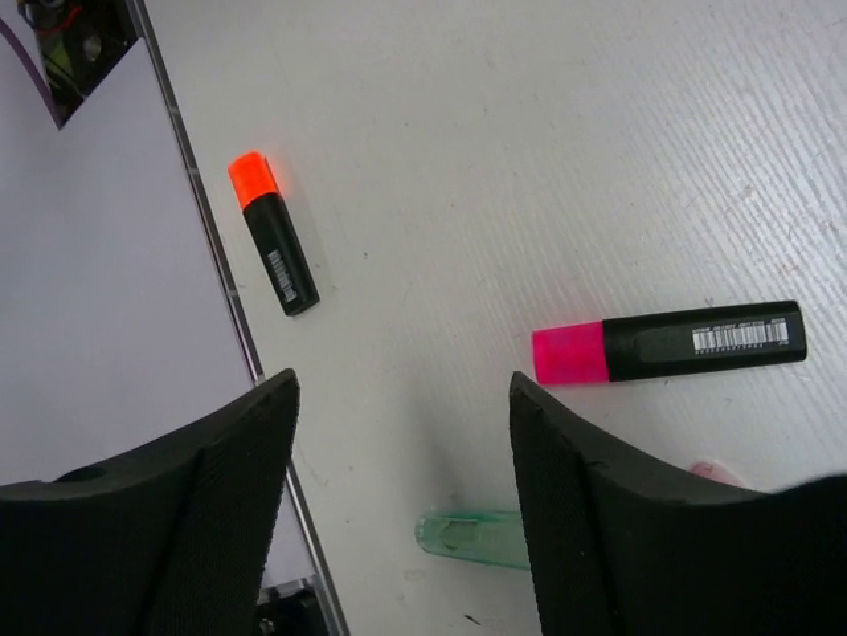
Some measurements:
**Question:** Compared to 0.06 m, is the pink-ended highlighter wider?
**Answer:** No.

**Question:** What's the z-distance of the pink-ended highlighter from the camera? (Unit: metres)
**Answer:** Close to 0.20 m.

